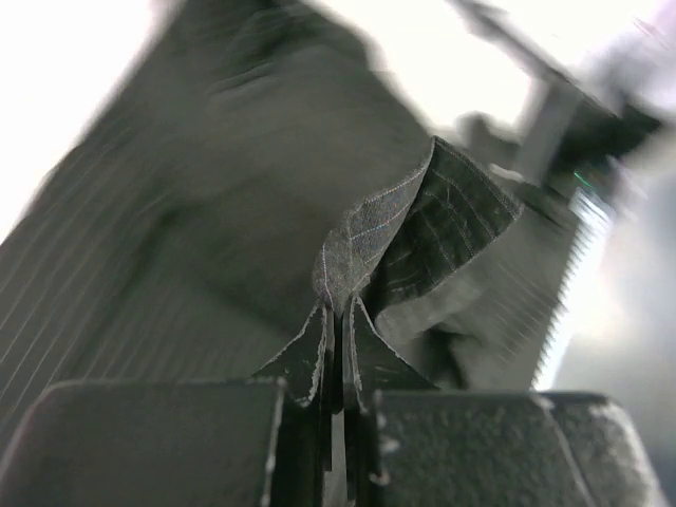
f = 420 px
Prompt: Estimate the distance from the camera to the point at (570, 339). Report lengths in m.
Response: Roughly 0.485 metres

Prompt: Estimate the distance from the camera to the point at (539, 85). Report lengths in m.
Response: Roughly 0.540 metres

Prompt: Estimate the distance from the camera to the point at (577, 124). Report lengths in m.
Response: Roughly 0.489 metres

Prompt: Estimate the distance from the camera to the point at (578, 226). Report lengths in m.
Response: Roughly 0.517 metres

